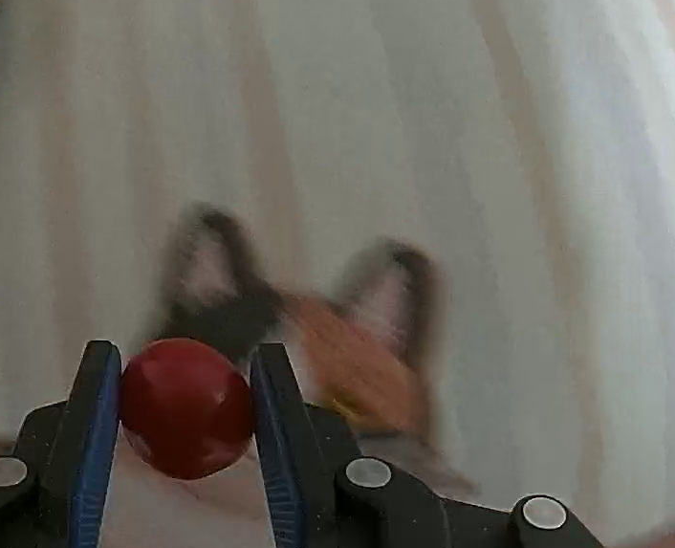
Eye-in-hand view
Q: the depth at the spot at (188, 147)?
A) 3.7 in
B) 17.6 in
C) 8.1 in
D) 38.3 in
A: C)
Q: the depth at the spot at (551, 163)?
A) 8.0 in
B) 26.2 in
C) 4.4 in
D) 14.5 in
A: A)
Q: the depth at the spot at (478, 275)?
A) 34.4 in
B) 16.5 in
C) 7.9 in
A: C)
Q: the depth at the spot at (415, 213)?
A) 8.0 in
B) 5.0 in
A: A)
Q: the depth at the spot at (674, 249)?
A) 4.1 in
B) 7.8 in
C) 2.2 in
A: B)
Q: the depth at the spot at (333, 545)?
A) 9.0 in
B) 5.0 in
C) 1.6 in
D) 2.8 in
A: D)
